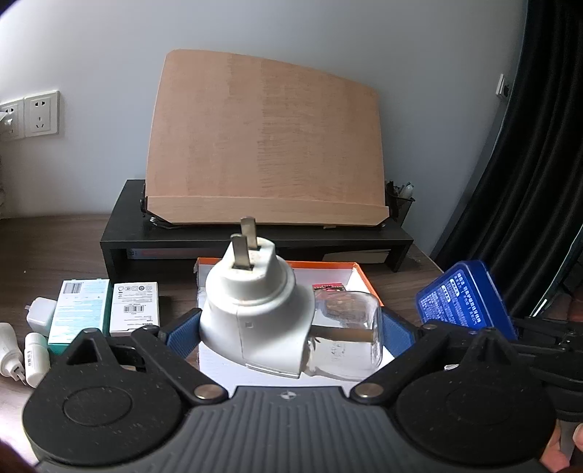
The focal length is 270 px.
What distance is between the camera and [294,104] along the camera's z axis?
377 millimetres

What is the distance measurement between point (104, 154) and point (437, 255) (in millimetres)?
970

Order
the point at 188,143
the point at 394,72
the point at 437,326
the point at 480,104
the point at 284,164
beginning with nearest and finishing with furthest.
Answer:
the point at 437,326 → the point at 188,143 → the point at 284,164 → the point at 394,72 → the point at 480,104

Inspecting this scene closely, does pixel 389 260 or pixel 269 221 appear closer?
pixel 269 221

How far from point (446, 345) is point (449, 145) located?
0.724 metres

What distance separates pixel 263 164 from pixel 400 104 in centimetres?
37.4

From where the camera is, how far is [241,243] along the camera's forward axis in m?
0.101

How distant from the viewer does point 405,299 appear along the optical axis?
0.423 meters

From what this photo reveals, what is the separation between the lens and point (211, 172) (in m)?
0.336

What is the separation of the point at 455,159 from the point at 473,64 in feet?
0.960

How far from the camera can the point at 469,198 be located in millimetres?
738

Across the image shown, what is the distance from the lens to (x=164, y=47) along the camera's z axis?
0.314 metres

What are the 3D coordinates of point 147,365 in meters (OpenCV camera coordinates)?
(-0.047, 0.038, 0.074)

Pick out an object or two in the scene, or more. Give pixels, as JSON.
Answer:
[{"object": "white charger", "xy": [39, 316]}, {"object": "clear glass bottle", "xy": [346, 354]}, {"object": "red patterned packet", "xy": [329, 287]}]

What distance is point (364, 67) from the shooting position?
0.435 metres

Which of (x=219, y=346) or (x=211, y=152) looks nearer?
(x=219, y=346)

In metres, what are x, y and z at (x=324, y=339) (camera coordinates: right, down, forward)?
(0.015, 0.041, 0.115)

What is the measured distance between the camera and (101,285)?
26.2 cm
